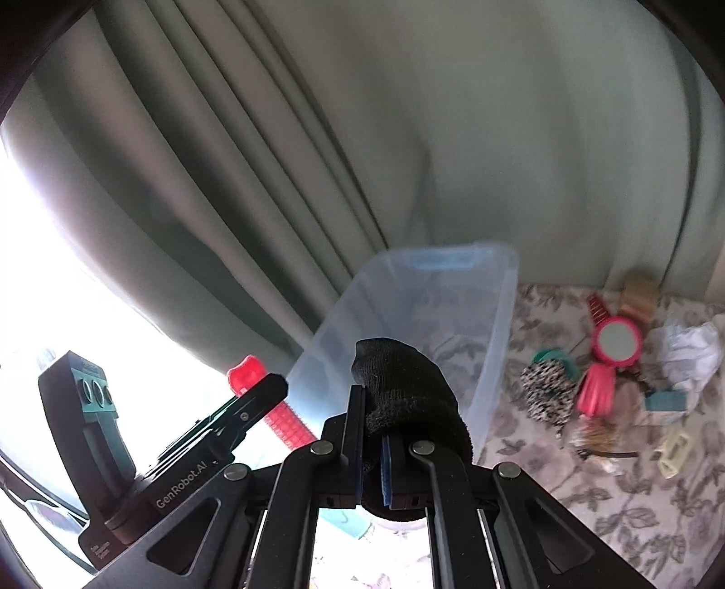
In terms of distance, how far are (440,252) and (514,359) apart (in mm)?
185

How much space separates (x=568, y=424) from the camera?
233mm

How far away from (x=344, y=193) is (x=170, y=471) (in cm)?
37.9

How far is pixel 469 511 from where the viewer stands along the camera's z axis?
0.053 metres

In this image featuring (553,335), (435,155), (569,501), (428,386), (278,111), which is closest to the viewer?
(428,386)

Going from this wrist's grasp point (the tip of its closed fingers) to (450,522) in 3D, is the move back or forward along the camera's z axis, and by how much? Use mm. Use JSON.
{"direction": "back", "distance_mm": 79}

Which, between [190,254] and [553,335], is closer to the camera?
[190,254]

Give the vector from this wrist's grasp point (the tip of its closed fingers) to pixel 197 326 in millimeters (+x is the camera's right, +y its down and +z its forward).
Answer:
(-176, -28, 121)

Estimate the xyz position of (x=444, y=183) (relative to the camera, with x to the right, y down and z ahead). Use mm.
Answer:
(104, -182, 341)

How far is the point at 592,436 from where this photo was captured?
0.652 ft

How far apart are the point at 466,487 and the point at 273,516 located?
0.163 ft

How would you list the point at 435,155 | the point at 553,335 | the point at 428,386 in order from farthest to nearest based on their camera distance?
the point at 553,335 > the point at 435,155 > the point at 428,386

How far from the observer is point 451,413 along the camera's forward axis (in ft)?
0.329

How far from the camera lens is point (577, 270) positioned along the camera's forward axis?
0.344 meters

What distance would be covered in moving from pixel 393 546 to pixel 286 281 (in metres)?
0.358

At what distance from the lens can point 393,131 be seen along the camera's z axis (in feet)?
0.993

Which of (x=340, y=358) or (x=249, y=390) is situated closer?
(x=249, y=390)

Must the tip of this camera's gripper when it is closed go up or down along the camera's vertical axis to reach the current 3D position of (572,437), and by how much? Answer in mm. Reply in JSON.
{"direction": "down", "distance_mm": 88}

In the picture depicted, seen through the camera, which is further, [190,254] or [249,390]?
[190,254]

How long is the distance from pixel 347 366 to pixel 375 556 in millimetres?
256

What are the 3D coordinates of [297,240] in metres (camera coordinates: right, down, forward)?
(-0.088, -0.097, 0.336)

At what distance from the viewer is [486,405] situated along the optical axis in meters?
0.180

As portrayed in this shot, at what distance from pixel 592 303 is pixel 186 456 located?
428 millimetres

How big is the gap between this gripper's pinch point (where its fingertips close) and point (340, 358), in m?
0.229

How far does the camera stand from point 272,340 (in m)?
0.348

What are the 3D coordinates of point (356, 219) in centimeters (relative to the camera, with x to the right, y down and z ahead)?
(-1.7, -14.4, 39.3)

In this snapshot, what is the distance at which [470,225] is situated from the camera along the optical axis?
0.376 m
